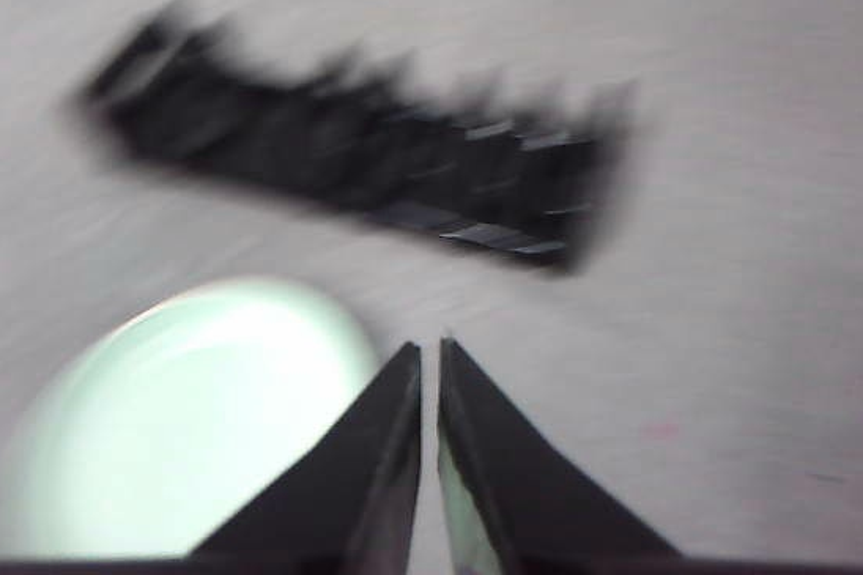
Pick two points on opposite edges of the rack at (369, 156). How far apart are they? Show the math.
Physical size ≈ 41.4 cm
Edge pixels: (99, 68), (612, 189)
Size in pixels = √((612 − 99)² + (189 − 68)²) = 527 px
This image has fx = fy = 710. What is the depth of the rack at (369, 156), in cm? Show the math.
Depth = focal length × physical size / size in pixels = 710 × 41.4 / 527 = 55.8 cm
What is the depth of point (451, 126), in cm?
54.3
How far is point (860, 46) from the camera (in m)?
0.583
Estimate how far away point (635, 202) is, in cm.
51.2
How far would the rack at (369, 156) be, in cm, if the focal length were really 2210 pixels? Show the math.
Depth = focal length × physical size / size in pixels = 2210 × 41.4 / 527 = 173.6 cm
